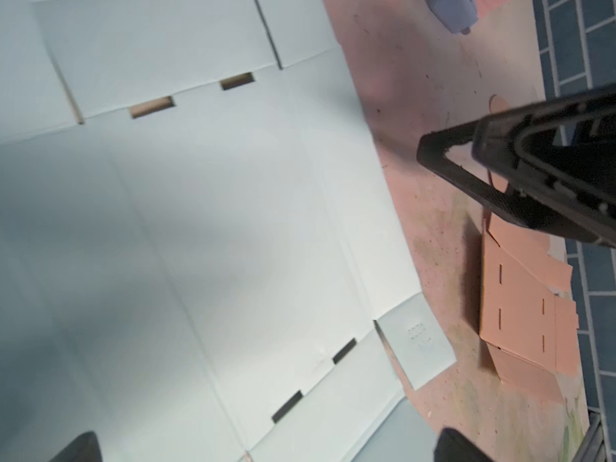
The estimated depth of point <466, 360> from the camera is 32.0 cm.
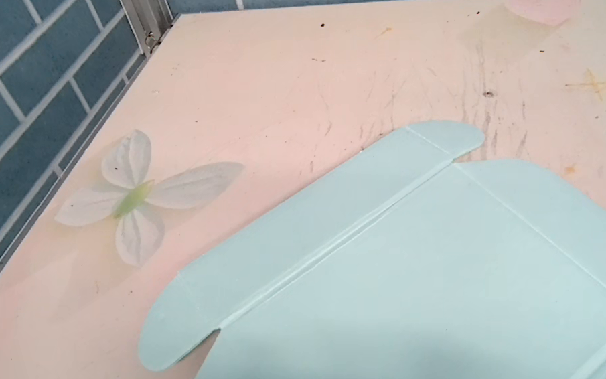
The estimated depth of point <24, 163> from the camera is 35.2 cm.
